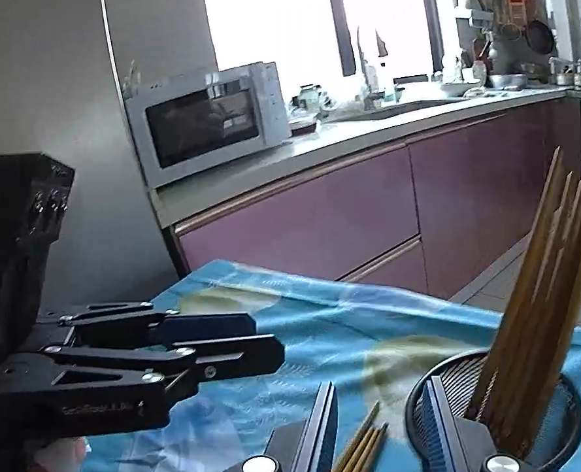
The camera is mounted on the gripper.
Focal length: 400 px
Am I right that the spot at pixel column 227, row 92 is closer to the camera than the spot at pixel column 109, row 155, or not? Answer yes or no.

No.

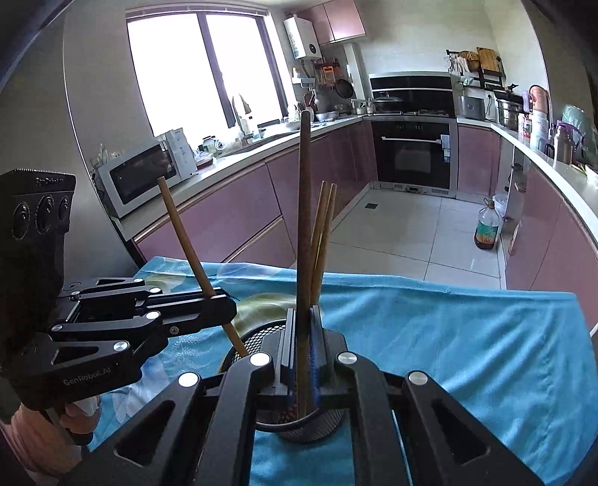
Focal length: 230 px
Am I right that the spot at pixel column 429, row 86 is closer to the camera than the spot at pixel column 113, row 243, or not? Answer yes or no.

No.

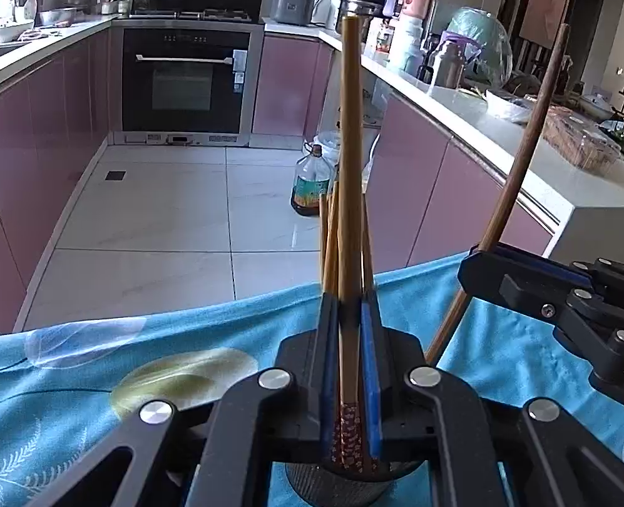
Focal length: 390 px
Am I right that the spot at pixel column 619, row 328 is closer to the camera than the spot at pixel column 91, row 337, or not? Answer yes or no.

Yes.

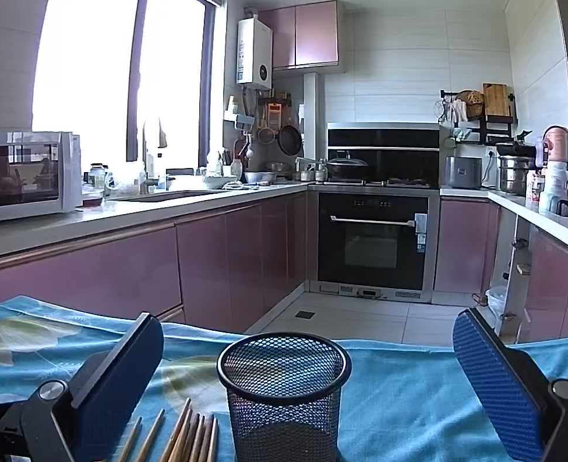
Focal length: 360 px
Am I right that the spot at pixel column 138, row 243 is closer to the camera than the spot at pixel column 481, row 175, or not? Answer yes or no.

Yes.

